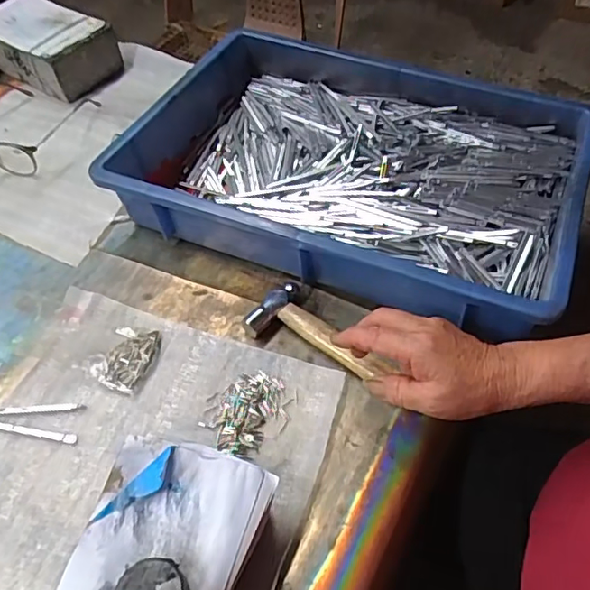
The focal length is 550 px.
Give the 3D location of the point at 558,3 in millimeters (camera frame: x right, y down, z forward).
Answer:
(773, -857, 1508)

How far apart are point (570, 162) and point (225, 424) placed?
15.95 inches

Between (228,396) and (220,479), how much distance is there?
0.296ft

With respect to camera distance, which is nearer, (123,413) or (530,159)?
(123,413)

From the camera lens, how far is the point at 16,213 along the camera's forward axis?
58.7cm

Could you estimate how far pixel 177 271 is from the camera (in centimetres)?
53.5

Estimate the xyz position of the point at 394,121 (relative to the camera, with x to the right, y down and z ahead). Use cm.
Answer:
(10.9, -19.0, 58.4)

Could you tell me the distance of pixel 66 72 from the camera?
669 mm

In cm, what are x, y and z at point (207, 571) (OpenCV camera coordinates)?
(-5.1, 16.5, 34.6)

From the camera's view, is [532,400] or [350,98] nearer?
[532,400]

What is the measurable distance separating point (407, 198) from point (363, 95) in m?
0.183

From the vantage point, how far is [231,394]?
45.6 cm

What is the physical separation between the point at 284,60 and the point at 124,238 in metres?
0.280

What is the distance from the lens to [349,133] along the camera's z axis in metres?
0.584

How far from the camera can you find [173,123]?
0.587 metres

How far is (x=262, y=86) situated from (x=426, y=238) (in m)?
0.300

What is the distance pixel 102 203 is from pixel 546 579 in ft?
1.676

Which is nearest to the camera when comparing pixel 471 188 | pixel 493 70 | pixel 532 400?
pixel 532 400

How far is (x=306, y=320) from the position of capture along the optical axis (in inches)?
18.86

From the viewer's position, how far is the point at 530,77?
4.761 ft

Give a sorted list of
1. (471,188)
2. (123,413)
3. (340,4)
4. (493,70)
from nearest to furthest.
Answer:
(123,413) → (471,188) → (340,4) → (493,70)

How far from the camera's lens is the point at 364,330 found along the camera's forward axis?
39.9 centimetres

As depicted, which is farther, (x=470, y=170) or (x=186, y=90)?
(x=186, y=90)
